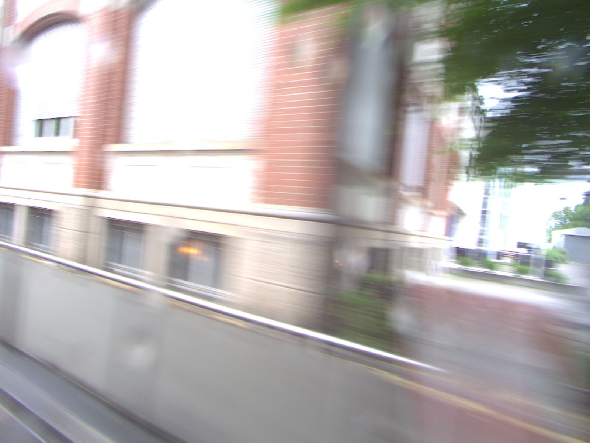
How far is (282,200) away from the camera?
14.6 feet

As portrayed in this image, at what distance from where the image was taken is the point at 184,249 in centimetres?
563

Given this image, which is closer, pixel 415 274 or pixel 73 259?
pixel 73 259

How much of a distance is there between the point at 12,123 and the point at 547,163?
1120 cm

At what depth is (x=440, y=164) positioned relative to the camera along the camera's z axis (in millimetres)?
11230

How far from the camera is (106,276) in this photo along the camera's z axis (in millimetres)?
6149

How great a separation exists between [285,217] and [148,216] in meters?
2.60

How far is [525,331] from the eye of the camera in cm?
371

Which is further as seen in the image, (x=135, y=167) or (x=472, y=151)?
(x=135, y=167)

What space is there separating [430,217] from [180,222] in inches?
312

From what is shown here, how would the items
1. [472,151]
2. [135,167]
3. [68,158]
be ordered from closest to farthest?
1. [472,151]
2. [135,167]
3. [68,158]

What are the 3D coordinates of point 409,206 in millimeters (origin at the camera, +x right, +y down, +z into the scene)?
(2820, -358, 9087)

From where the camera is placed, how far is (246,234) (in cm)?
454

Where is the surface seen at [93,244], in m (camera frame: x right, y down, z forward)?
(-3.59, 0.39, 6.37)

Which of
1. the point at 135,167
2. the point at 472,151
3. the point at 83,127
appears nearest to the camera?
the point at 472,151

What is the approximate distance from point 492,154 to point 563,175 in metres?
2.18

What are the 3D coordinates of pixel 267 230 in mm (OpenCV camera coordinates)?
(-331, 101, 4414)

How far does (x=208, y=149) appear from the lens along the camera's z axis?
5270mm

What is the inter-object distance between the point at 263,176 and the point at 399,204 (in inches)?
151

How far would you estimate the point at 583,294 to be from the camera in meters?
3.53

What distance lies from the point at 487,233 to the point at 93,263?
25.8 metres

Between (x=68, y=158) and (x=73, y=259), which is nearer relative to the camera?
(x=73, y=259)

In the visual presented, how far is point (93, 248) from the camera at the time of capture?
6.35 meters
